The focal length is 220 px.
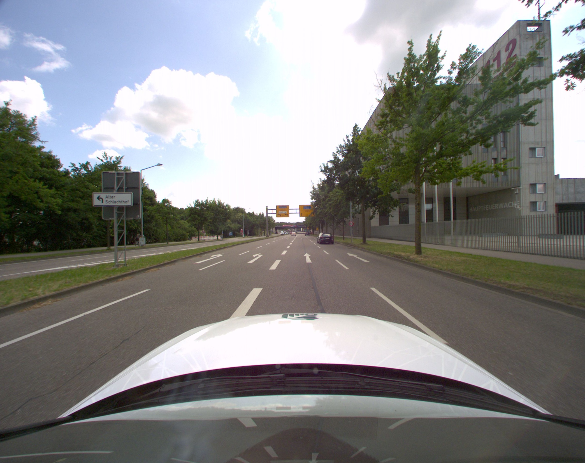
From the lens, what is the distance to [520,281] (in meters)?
5.67

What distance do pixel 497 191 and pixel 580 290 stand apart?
39.8 m

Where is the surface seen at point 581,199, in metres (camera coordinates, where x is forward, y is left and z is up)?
(30.64, -39.91, 4.22)

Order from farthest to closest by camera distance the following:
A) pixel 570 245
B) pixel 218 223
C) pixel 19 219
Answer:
pixel 218 223, pixel 19 219, pixel 570 245

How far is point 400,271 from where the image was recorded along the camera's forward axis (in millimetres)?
8183

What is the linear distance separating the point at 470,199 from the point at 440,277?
43.3 metres

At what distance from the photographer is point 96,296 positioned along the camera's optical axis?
5.17 meters

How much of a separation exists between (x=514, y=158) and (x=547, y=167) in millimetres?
32630

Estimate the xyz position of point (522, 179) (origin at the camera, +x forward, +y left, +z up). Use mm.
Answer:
(30799, -31741, 6981)

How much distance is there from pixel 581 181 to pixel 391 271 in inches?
1714

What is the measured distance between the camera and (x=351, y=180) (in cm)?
2074

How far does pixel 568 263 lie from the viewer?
30.4ft

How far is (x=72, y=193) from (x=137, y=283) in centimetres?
2527

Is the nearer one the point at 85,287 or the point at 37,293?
the point at 37,293

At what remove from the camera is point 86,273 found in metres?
7.14

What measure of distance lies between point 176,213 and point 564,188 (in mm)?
56721

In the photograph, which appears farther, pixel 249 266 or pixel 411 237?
pixel 411 237

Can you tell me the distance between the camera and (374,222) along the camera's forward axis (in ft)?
132

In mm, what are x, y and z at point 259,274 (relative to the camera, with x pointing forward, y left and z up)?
(7814, 1313, -1546)

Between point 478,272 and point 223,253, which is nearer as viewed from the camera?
point 478,272

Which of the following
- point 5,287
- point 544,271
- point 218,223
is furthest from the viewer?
point 218,223

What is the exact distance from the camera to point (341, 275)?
24.9 ft

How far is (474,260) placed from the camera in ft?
34.0
